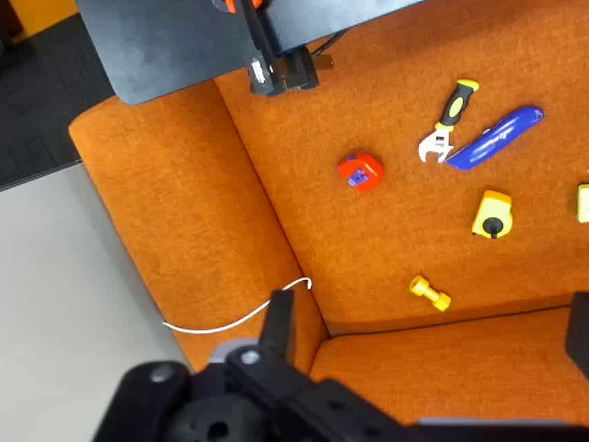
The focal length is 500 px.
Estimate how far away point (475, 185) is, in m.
0.705
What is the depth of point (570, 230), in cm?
69.6
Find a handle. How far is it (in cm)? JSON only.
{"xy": [468, 86], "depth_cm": 63.9}
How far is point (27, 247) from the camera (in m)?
0.696
